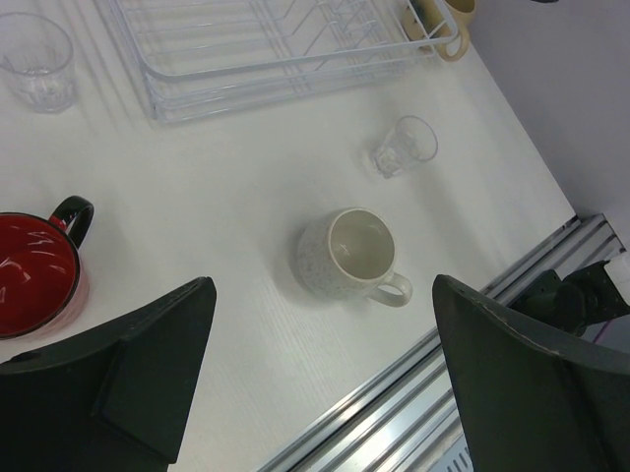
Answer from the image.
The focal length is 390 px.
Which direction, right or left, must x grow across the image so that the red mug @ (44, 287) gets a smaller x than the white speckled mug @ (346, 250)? Right
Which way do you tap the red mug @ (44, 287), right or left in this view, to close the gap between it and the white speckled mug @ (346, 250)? Right
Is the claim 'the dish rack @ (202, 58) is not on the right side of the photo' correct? Yes
